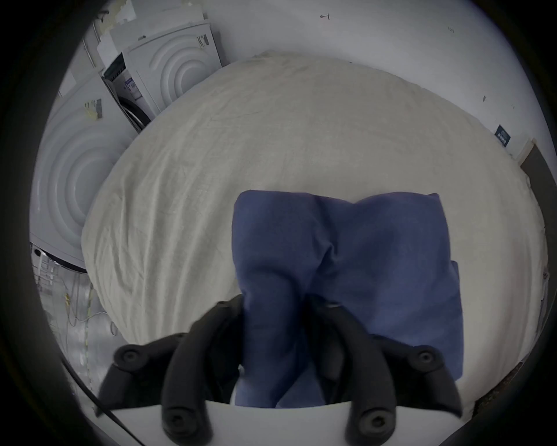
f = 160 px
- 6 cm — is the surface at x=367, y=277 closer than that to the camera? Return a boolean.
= False
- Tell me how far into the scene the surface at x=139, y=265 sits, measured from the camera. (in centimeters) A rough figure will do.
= 18
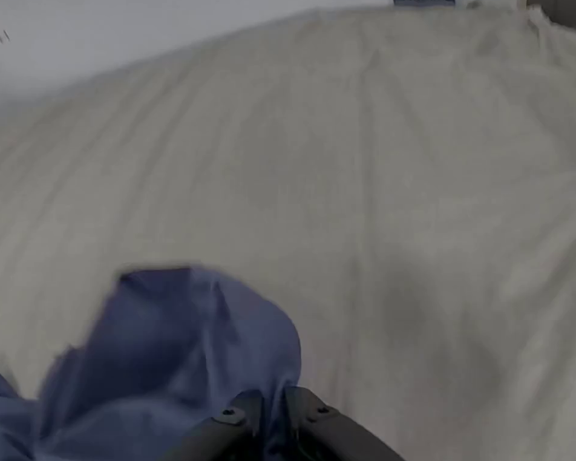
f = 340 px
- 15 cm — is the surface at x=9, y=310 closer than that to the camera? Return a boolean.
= False
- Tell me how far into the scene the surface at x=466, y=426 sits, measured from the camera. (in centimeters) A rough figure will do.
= 15
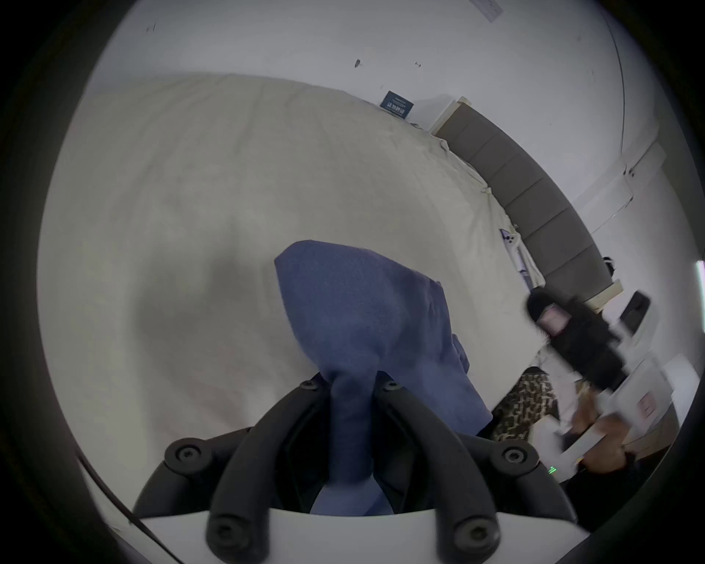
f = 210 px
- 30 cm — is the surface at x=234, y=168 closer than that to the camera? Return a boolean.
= True
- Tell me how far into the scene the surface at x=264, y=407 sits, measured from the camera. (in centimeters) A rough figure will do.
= 13
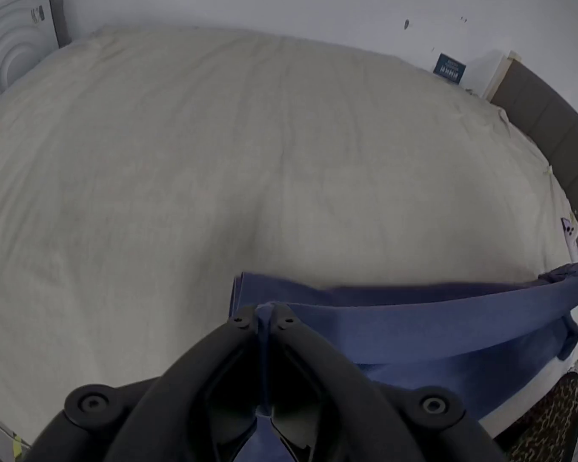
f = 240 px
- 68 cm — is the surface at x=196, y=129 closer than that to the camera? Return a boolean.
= True
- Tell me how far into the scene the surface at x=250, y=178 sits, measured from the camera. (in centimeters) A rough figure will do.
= 28
